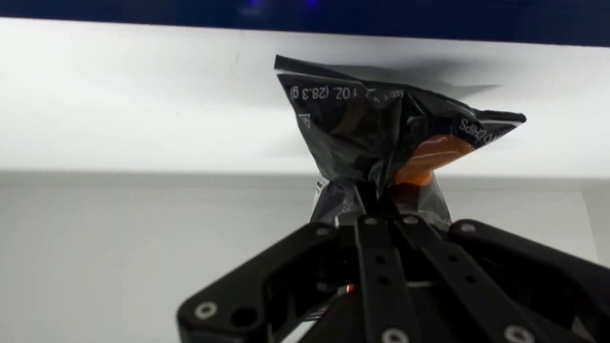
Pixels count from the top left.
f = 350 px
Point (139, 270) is 103 millimetres above the shelf.
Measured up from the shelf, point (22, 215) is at 38 millimetres.
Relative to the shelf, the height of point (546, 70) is 0 millimetres.
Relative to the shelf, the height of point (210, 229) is 54 millimetres.
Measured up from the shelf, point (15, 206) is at 26 millimetres.
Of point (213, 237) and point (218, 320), point (213, 237) is lower.
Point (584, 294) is 107 millimetres above the shelf.
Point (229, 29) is 0 millimetres above the shelf.
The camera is 100 millimetres above the shelf.
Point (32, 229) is 55 millimetres above the shelf.
